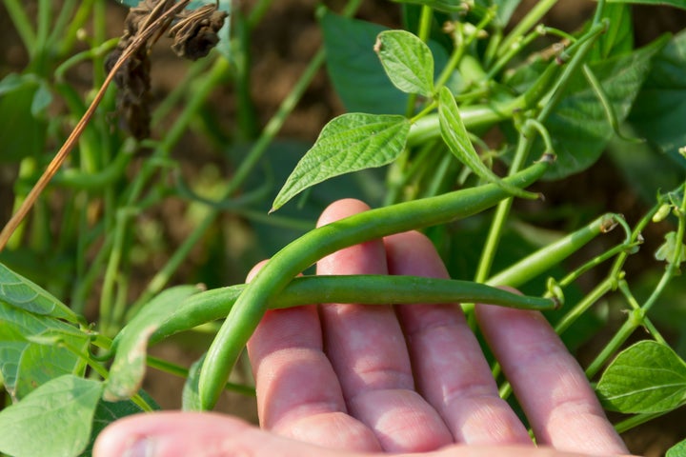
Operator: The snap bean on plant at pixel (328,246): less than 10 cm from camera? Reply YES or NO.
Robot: NO
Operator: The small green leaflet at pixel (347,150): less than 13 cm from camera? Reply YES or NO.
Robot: NO
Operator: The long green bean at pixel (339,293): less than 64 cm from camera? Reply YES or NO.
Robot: YES
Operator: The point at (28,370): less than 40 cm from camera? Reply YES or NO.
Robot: YES
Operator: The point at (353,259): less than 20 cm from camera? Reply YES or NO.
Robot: NO
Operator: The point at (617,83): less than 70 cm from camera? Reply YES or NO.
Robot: YES
